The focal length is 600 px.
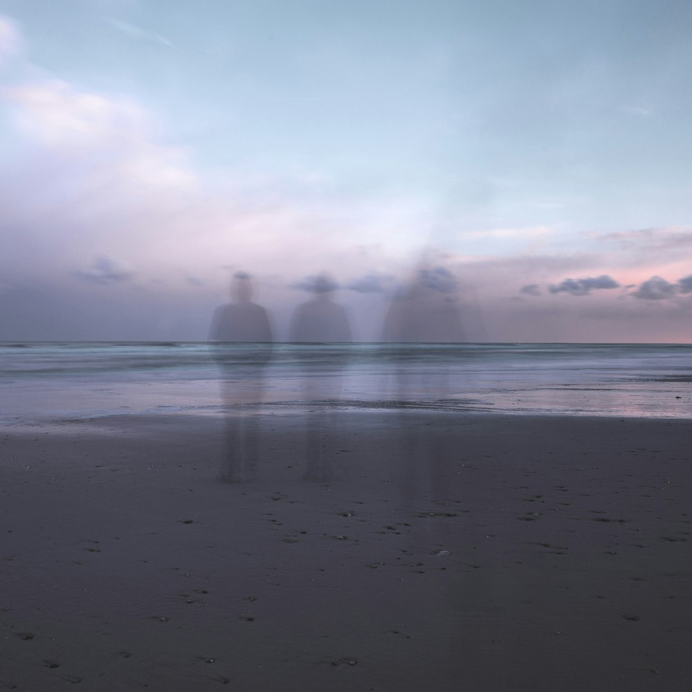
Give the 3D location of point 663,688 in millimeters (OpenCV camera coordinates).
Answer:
(1774, 1917, 3355)

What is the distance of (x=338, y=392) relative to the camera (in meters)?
22.9

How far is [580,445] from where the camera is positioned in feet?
34.8

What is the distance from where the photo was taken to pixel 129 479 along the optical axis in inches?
319

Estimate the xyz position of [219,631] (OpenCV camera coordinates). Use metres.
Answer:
(-0.83, 1.88, 3.96)

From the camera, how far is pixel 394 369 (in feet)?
140

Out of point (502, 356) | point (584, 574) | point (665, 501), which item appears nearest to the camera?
point (584, 574)

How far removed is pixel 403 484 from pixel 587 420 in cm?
776

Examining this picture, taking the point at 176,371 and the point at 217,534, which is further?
the point at 176,371

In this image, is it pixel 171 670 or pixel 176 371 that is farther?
pixel 176 371

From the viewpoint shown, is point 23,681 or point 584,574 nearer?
point 23,681

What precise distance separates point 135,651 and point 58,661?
0.43m

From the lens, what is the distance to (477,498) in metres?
7.20

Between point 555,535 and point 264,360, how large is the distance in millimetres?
45298

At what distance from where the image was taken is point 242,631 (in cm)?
396

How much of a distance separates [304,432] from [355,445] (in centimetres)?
189

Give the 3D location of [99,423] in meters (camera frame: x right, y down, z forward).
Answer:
(-5.61, 1.77, 13.65)

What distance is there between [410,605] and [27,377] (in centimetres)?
3281

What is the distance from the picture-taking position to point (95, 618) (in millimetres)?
4137

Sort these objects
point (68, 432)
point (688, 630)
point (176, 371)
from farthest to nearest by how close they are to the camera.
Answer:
point (176, 371), point (68, 432), point (688, 630)

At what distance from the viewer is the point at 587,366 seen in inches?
1781

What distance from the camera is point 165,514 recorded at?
6527mm

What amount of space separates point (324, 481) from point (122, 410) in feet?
34.4
